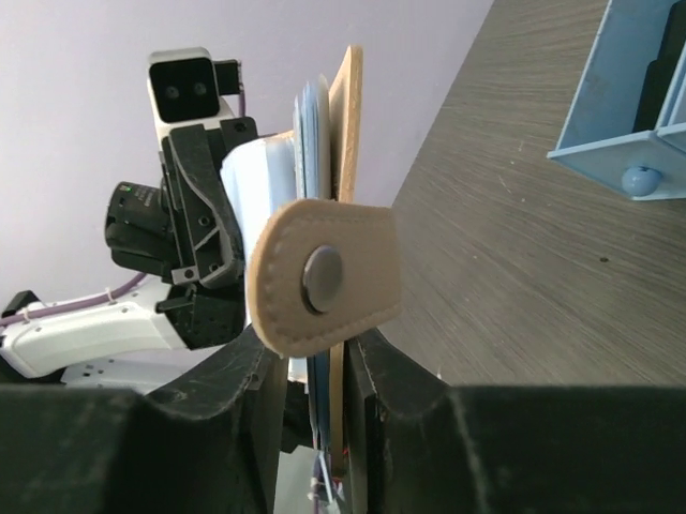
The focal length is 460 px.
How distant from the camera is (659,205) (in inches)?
12.11

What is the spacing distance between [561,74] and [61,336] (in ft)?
1.754

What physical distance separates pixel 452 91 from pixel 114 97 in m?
0.489

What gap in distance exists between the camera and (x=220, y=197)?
0.240 metres

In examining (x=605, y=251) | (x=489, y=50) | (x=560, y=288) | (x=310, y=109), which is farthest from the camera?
(x=489, y=50)

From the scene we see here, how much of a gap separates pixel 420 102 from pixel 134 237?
53.4 centimetres

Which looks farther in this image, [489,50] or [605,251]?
[489,50]

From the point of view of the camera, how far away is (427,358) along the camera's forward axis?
48.2cm

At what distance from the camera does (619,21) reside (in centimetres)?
30.9

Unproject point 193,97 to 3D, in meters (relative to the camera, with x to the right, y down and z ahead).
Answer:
(-0.100, -0.106, 0.303)

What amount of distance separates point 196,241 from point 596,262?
0.275m

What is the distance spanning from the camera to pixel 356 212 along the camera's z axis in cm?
9.2

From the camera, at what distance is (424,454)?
0.147 ft

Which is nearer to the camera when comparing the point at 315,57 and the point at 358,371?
the point at 358,371

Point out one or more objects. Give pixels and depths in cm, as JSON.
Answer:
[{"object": "tan wallet", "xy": [351, 118], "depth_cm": 10.7}, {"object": "cards", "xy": [311, 138], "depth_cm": 11.3}]

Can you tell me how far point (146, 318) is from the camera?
0.399m

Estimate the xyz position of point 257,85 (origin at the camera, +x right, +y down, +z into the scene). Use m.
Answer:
(-0.129, -0.258, 0.689)

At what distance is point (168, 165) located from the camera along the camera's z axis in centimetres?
28.8
